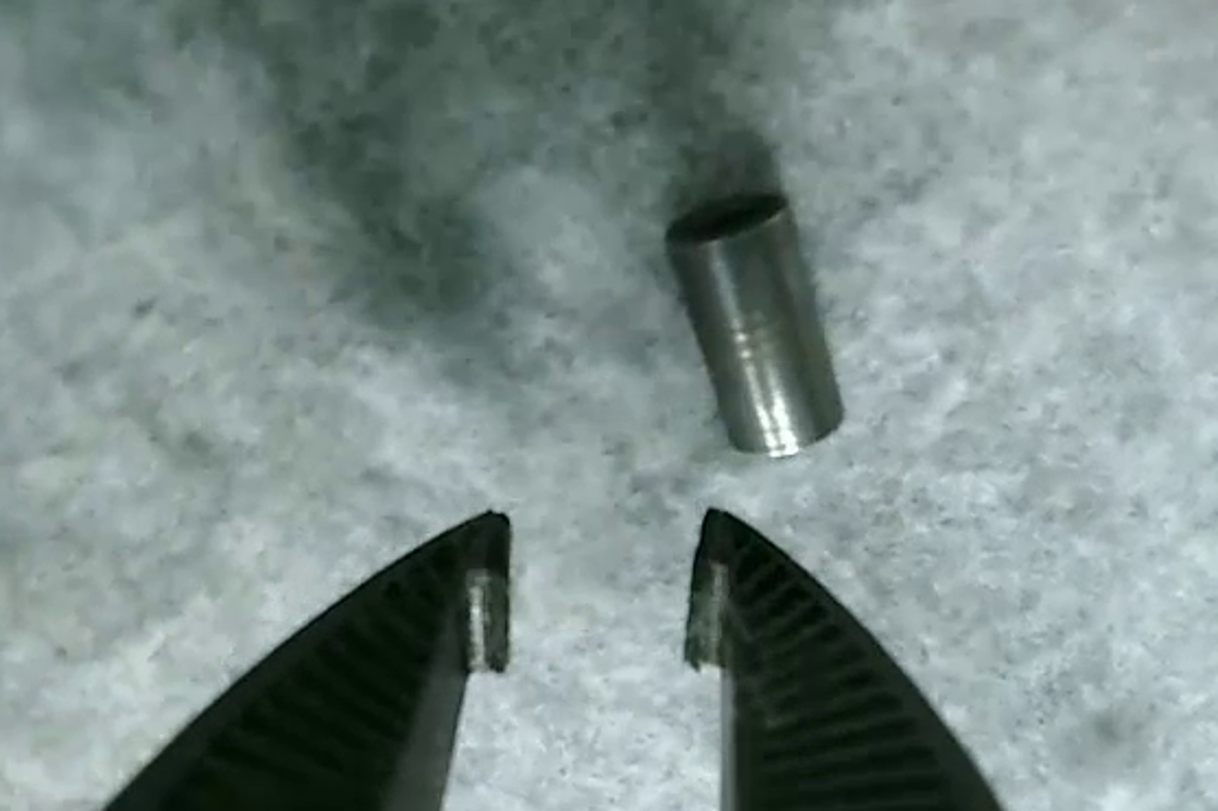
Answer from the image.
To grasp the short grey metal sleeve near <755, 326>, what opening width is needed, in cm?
1.7 cm
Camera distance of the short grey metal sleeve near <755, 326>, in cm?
13.5 cm
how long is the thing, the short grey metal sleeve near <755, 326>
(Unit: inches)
1.5 in
